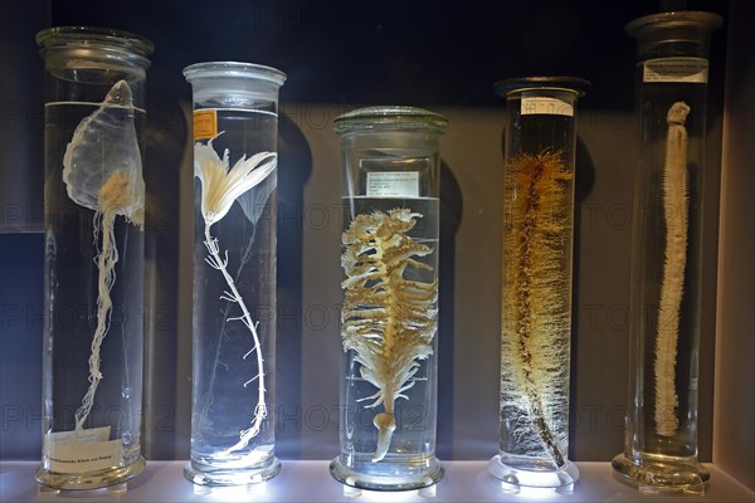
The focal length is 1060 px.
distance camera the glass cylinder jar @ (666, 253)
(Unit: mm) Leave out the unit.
978

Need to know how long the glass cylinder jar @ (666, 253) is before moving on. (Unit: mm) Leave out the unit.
439

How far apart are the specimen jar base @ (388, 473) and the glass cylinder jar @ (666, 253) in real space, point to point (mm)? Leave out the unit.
326

